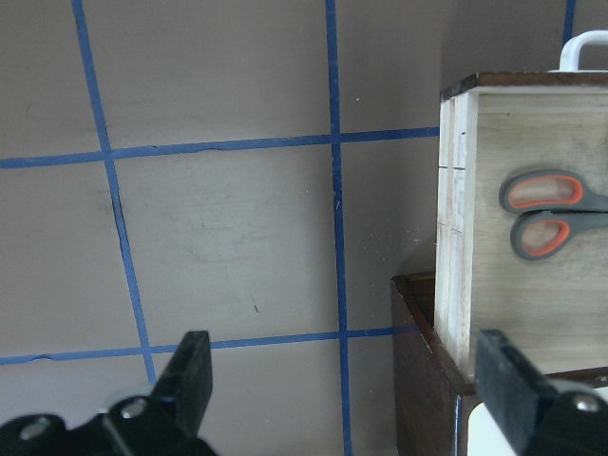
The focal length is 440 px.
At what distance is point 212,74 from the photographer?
438mm

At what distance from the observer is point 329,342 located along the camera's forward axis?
53.2cm

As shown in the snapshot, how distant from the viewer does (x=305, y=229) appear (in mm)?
489

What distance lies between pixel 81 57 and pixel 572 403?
478mm

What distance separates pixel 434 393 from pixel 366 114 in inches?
10.75

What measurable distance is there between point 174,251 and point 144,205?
0.06 m

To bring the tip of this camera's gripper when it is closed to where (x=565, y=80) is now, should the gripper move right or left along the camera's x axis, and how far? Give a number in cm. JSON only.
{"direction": "right", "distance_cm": 16.0}

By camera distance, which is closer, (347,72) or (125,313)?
(347,72)

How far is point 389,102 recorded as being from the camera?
1.488 ft

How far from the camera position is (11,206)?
46.6 centimetres

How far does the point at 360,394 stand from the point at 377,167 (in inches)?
11.27

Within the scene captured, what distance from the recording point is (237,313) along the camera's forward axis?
51.5 centimetres

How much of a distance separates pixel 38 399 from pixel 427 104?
56.8cm

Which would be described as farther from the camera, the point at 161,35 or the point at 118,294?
the point at 118,294

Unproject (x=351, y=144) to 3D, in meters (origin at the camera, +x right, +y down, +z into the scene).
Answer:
(0.041, -0.086, 0.465)

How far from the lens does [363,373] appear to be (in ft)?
1.80

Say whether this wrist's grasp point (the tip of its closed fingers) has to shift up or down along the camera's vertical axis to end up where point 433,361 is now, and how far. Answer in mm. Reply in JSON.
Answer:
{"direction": "down", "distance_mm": 71}

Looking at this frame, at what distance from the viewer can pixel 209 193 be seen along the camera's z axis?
472mm

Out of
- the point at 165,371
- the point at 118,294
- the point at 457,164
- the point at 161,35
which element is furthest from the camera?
the point at 118,294

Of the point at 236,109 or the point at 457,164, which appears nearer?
the point at 457,164

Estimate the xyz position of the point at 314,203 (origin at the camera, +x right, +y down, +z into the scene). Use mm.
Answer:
(4, -25, 481)

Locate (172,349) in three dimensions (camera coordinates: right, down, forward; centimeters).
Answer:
(-16.4, 14.4, 52.4)

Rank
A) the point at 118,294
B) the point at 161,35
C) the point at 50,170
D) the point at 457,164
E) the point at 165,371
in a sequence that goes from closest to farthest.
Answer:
the point at 165,371 < the point at 457,164 < the point at 161,35 < the point at 50,170 < the point at 118,294

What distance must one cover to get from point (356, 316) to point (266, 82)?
28.1 centimetres

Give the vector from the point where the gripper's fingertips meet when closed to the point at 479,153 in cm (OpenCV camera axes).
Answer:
(12.8, -10.0, 21.0)

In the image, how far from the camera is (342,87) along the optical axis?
44.7 cm

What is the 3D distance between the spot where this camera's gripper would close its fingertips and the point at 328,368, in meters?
0.41
